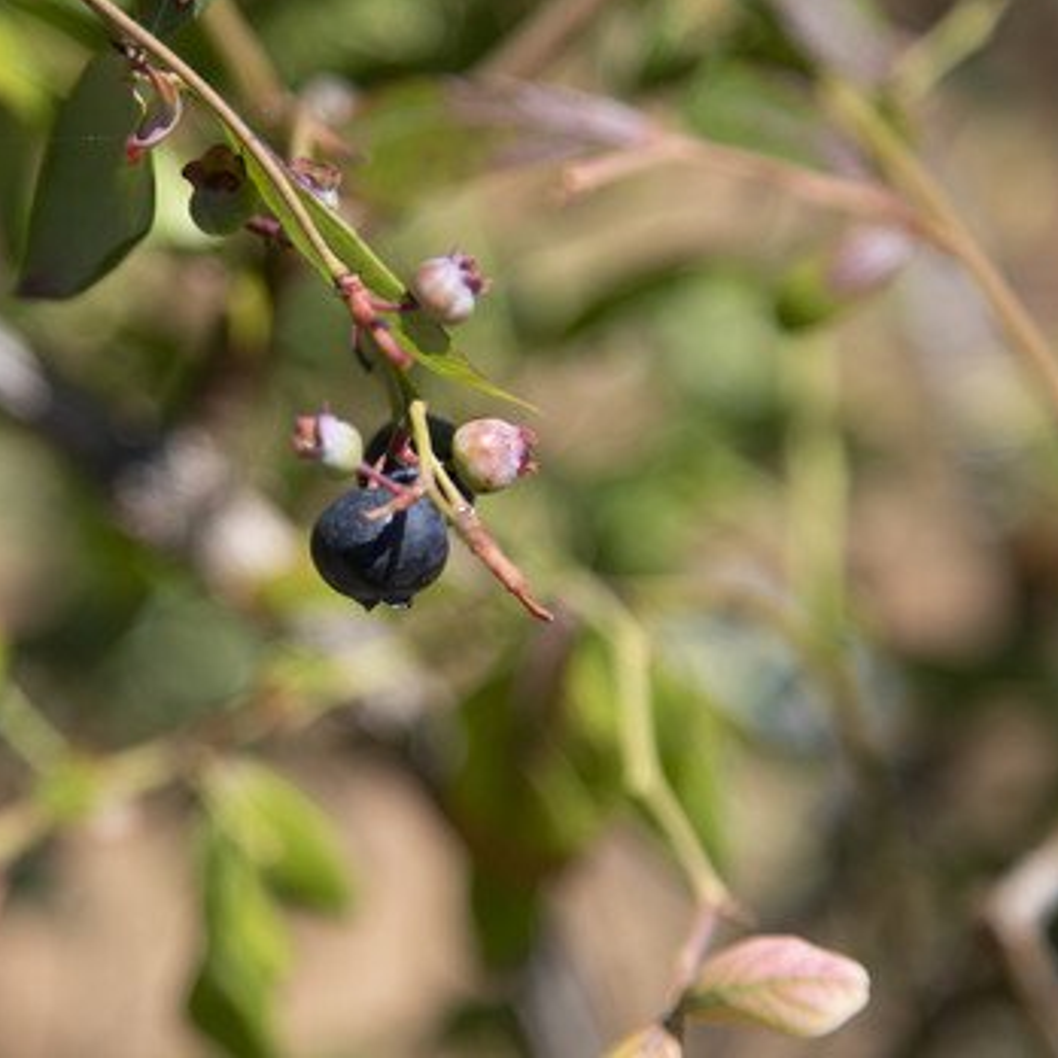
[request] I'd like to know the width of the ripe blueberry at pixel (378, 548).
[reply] 1.3 cm
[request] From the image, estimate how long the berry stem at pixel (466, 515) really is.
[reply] 2.3 cm
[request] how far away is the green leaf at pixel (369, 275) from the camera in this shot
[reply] 23.1 cm
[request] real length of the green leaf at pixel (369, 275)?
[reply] 3.8 cm
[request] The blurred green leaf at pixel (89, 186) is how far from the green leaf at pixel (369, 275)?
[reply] 3.5 cm
